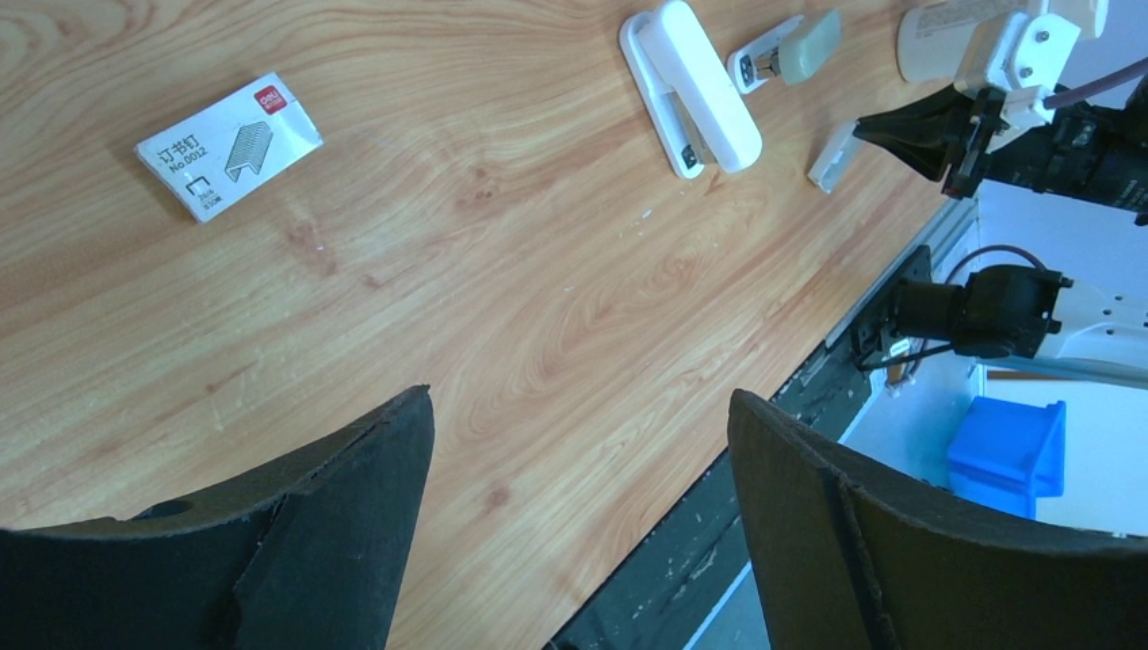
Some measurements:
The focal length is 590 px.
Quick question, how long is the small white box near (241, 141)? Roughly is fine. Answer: ~2 inches
